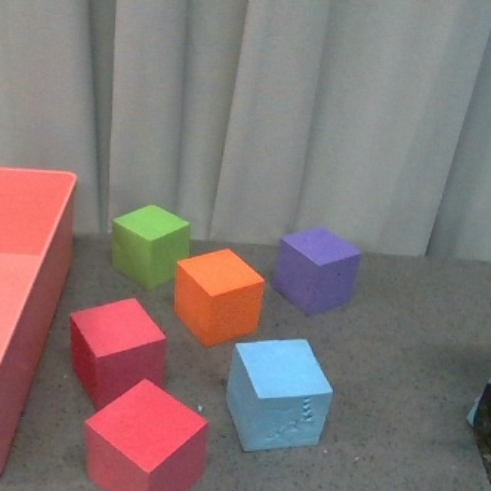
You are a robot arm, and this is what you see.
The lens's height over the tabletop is 34.3 centimeters.
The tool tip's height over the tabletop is 27.2 centimeters.
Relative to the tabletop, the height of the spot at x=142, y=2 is 26.5 centimeters.
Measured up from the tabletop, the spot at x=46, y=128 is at 12.9 centimeters.
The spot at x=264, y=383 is 5.8 centimeters above the tabletop.
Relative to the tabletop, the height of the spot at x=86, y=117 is 14.4 centimeters.
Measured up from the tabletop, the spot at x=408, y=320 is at 0.0 centimeters.
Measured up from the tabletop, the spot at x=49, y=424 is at 0.0 centimeters.
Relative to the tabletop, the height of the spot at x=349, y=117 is 16.4 centimeters.
